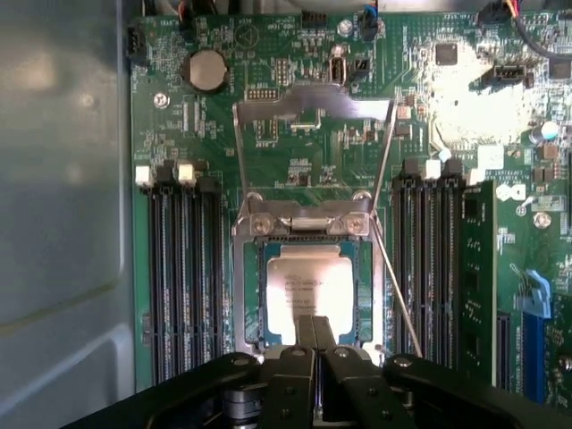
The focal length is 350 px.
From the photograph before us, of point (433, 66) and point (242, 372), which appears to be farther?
point (433, 66)

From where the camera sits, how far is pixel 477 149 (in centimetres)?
18.0

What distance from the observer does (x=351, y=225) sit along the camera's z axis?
0.17 metres

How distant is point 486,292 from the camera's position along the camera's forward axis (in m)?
0.15

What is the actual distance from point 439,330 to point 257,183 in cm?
11.9

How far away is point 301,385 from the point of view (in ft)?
0.28

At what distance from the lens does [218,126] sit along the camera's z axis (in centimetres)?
18.1

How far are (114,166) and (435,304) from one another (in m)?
0.17

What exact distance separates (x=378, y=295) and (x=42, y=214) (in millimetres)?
149

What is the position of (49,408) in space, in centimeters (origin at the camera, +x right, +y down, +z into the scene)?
(-8.3, 6.7, 12.2)

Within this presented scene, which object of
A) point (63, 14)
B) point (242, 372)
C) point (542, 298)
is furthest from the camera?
point (542, 298)

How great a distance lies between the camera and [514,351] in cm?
18.2

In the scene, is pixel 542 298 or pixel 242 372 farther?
pixel 542 298

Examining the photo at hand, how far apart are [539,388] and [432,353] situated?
2.11 inches

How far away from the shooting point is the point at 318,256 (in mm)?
174

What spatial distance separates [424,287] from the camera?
0.18 m

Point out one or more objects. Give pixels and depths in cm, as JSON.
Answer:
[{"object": "cpu", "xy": [310, 286], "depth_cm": 17.4}]

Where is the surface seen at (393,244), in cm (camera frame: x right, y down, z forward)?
(5.5, 1.3, 17.9)
